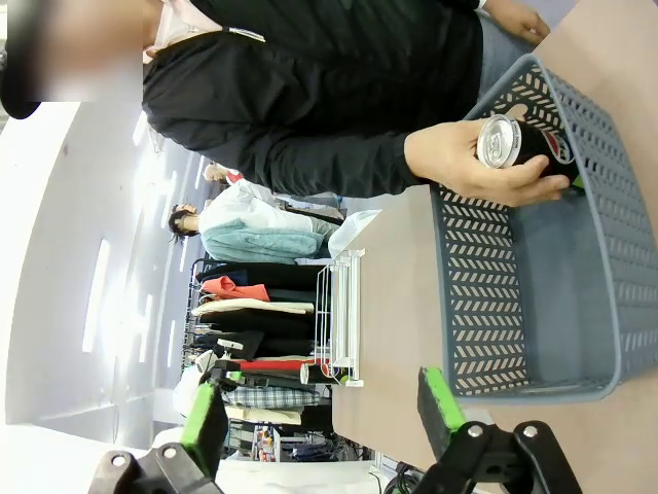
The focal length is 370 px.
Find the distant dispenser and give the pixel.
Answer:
(344,320)

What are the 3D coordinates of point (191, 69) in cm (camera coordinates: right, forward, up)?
(-19.3, 47.9, 27.6)

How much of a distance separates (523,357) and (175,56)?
2.154 ft

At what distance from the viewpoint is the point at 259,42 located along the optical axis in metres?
0.479

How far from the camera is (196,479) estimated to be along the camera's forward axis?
0.257 ft

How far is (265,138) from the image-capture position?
53.6 cm

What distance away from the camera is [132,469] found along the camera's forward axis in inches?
3.06

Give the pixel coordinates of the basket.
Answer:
(483, 310)

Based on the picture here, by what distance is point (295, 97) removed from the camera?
52.0 centimetres

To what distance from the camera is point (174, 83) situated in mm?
489

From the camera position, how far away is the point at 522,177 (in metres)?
0.307

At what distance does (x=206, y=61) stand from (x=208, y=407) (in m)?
0.512

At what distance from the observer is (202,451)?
9.8cm

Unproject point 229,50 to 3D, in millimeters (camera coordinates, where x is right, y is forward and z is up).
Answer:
(-134, 471, 298)
